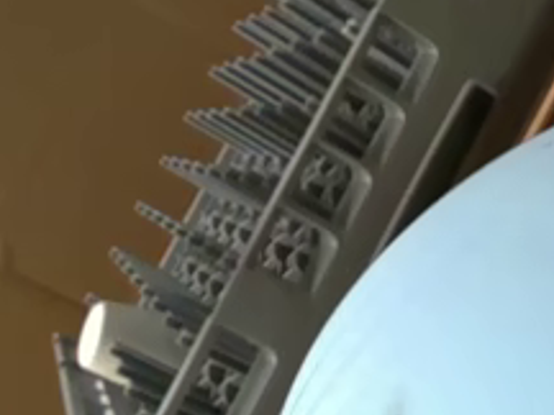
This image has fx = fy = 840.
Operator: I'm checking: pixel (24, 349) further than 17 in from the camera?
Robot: yep
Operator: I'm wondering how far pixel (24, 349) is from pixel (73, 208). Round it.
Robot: roughly 7 in
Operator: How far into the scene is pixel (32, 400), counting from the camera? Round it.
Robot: It's roughly 41 in from the lens.
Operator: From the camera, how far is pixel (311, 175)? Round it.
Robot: It's 18 in away.
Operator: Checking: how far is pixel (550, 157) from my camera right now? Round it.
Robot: 3 in.
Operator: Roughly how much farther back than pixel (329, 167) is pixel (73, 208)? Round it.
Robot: Pixel (73, 208) sits 23 in further back.
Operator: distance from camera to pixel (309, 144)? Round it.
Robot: 17 in or so.
